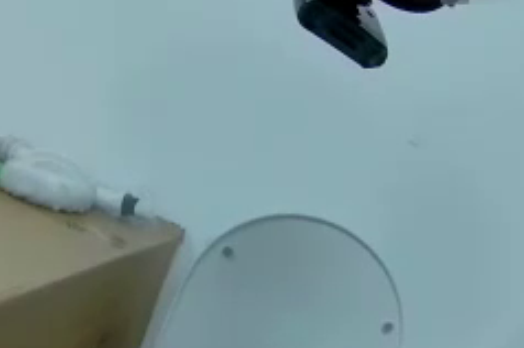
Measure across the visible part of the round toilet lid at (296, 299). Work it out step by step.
Actual size ≈ 33.0 cm
Opposite edges: (175, 306), (397, 294)
Apparent size = sqrt((397 - 175)^2 + (306 - 294)^2) = 222 px
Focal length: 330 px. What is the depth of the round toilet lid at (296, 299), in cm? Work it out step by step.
Depth = focal length * actual size / apparent size = 330 * 33.0 / 222 = 49.1 cm
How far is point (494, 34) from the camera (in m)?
0.649
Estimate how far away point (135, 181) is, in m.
0.728
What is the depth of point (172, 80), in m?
0.713
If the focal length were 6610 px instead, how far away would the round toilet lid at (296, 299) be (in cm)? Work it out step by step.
Depth = focal length * actual size / apparent size = 6610 * 33.0 / 222 = 982.6 cm
